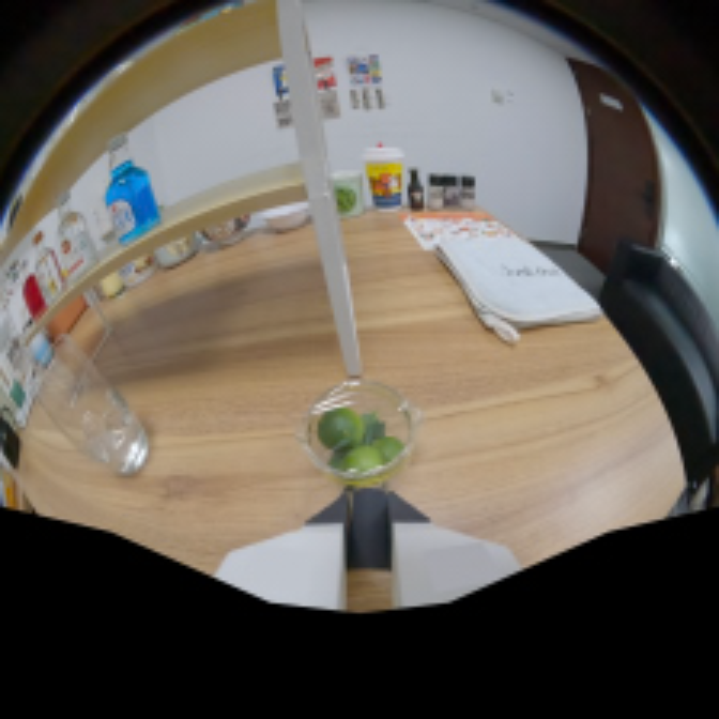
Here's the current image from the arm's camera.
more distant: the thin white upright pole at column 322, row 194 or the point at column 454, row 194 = point at column 454, row 194
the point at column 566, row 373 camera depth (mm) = 210
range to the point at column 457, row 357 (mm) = 241
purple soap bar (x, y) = Not visible
